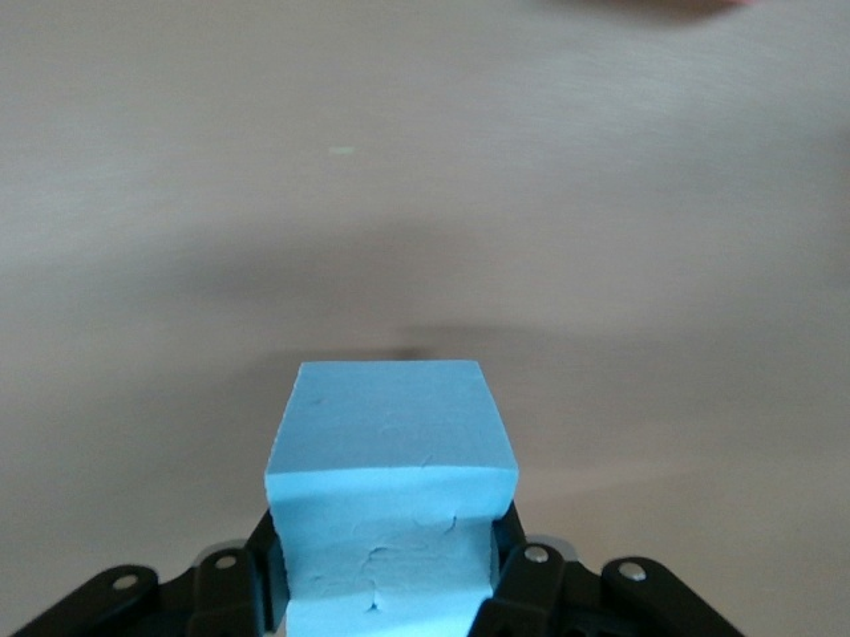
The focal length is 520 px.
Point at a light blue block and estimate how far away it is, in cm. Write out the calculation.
Pixel: (391, 474)
Edge pixels: (268, 498), (510, 498)
Span in pixels = 510 − 268 = 242 px
True span ≈ 6.0 cm
Distance from the camera = focal length × true span / span in pixels = 520 × 6.0 / 242 = 12.9 cm
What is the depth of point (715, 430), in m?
0.232
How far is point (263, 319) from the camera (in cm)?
21.8
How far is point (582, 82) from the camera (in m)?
0.195
